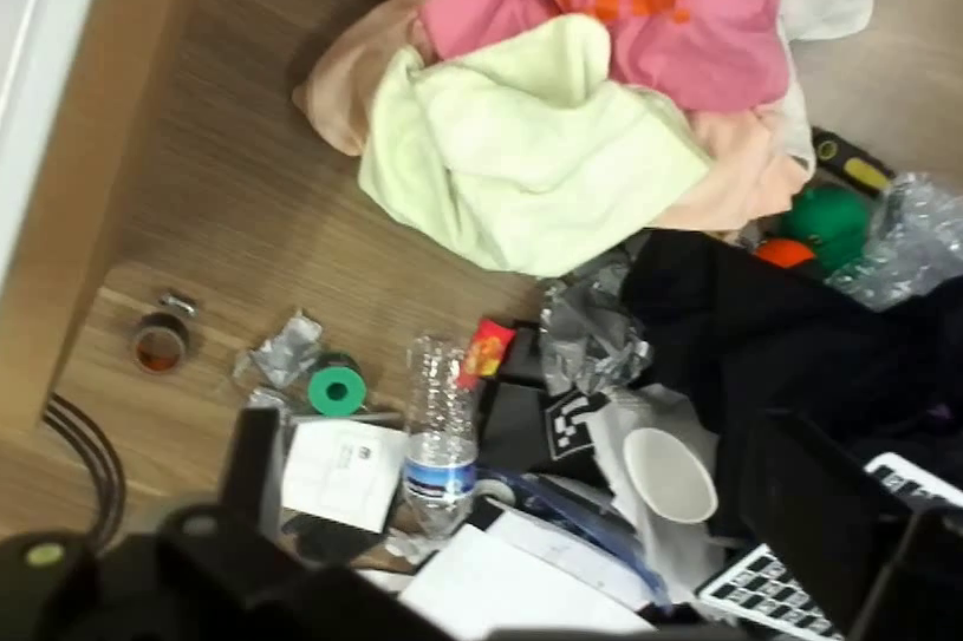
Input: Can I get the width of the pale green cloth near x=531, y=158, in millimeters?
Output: 180 mm.
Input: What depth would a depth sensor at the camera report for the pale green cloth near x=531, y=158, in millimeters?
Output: 603 mm.
